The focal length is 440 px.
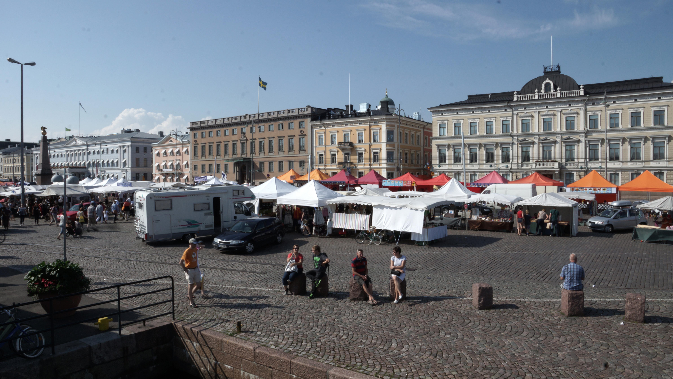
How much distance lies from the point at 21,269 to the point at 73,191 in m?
22.6

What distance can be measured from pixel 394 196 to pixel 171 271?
53.9ft

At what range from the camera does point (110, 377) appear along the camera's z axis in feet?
28.0

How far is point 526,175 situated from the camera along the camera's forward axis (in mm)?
55438

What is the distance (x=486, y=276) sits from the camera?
14.4 meters

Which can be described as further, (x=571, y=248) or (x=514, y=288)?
(x=571, y=248)

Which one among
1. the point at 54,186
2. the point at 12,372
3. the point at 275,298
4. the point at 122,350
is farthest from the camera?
the point at 54,186

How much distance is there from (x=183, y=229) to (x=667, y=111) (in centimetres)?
5266

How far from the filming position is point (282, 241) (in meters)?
22.3

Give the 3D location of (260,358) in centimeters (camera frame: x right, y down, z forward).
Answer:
(-137, 306, 791)

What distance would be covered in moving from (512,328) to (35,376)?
8.86 m

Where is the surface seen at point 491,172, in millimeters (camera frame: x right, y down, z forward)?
(13885, -1491, 39000)

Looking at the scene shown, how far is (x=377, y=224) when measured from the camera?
2183 centimetres

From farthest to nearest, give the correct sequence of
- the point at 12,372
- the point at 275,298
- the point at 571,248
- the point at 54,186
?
the point at 54,186
the point at 571,248
the point at 275,298
the point at 12,372

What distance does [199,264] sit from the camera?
1639 cm

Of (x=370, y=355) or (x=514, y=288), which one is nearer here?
(x=370, y=355)

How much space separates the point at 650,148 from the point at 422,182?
29397 millimetres

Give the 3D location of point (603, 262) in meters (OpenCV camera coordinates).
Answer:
(10.21, 2.79, 16.67)

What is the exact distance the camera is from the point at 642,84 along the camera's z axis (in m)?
50.8

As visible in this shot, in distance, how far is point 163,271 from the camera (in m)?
15.0

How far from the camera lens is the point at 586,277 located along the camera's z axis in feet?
46.3

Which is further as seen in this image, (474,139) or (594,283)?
(474,139)

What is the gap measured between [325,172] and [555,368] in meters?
62.2
